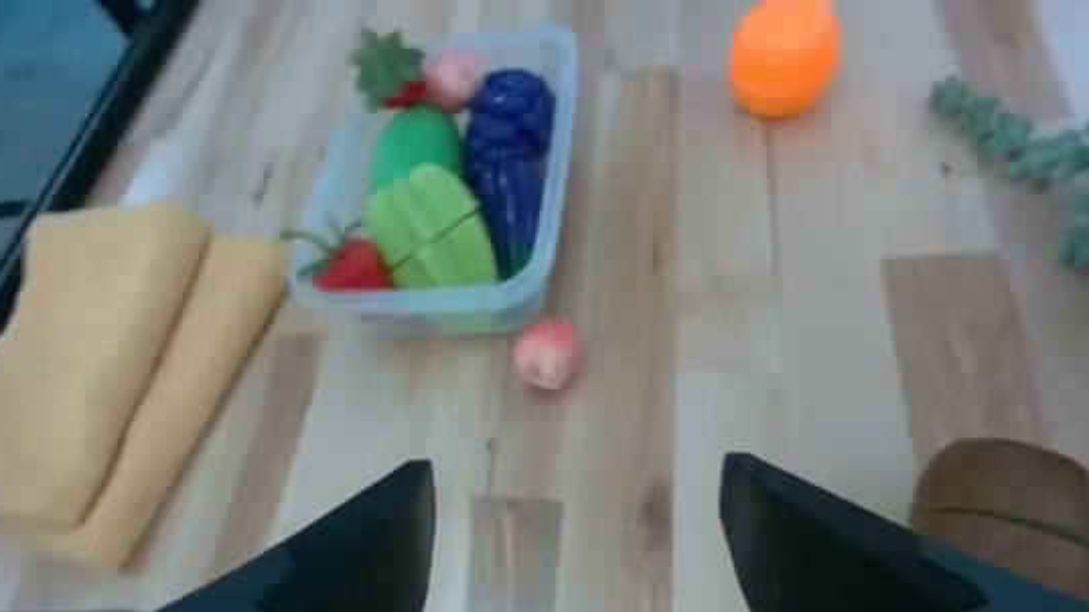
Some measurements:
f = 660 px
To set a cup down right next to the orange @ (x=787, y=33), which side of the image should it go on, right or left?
Right
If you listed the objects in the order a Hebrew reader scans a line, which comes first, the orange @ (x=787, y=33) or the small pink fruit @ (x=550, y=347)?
The orange
